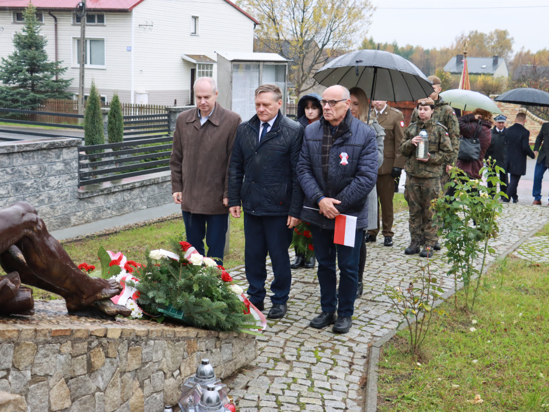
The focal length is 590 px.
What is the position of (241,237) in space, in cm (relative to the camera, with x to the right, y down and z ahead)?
(-50, 47, 882)

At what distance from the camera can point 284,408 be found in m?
3.98

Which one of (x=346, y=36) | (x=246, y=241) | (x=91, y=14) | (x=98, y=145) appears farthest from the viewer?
(x=346, y=36)

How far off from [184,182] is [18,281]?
9.41ft

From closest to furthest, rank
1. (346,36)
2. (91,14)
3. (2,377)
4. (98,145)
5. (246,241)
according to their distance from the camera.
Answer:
1. (2,377)
2. (246,241)
3. (98,145)
4. (91,14)
5. (346,36)

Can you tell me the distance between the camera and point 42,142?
7.96m

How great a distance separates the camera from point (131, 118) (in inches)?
577

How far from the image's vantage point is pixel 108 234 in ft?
28.7

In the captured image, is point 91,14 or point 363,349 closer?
point 363,349

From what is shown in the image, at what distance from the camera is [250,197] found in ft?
17.6

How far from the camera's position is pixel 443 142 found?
784 centimetres

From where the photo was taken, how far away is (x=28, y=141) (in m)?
7.87

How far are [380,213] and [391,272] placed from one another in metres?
2.85

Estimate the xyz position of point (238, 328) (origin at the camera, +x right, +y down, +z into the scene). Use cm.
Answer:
(-26, 89, 428)

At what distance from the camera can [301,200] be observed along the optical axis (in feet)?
17.2

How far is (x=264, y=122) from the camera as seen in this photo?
17.4 ft

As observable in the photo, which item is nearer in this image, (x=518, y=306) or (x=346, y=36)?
(x=518, y=306)

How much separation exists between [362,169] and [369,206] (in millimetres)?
1058

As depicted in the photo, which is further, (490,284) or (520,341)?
(490,284)

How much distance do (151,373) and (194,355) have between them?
43 centimetres

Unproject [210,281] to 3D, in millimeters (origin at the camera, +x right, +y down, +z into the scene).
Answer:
(-441, 522, 4062)

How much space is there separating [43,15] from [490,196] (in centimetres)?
3267

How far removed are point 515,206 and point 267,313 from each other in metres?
8.56
